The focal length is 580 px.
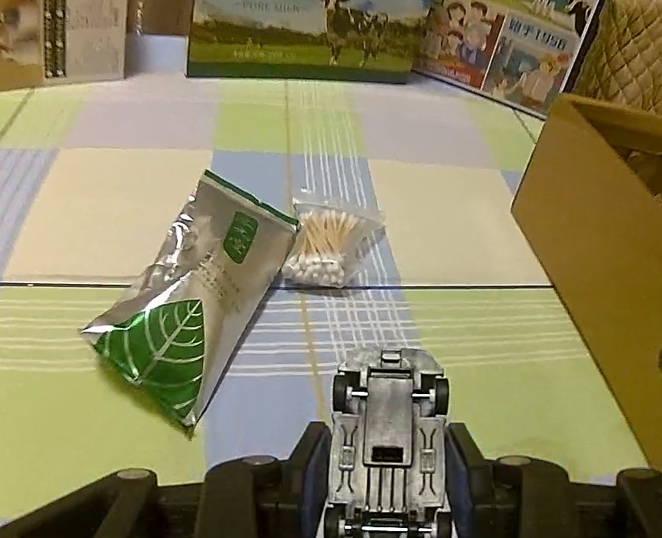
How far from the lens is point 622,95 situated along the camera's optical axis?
31.06 inches

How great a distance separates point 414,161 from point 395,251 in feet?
0.485

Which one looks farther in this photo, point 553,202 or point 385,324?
point 553,202

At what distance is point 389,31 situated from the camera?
0.638m

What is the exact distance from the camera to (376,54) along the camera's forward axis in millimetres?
655

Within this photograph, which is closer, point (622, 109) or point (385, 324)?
point (385, 324)

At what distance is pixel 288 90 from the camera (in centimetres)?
62.8

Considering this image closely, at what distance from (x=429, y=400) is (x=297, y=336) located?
228 millimetres

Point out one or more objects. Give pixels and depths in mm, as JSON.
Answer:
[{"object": "toy car", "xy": [389, 446], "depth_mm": 141}, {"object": "foil pouch", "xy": [197, 300], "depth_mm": 329}]

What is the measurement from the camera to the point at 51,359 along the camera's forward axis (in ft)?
1.058

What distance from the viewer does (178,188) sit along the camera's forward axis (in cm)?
46.7

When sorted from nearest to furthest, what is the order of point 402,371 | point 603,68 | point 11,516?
point 402,371, point 11,516, point 603,68

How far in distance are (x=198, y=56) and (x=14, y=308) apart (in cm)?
37.0

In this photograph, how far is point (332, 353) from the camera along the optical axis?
36.6cm

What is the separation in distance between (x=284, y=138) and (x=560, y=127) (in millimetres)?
259

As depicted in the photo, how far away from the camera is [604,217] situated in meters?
0.382

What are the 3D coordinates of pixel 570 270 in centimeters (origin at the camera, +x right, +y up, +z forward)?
(18.9, 0.0, 42.8)

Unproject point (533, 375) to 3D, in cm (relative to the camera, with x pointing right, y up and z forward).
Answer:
(14.0, -7.4, 37.7)
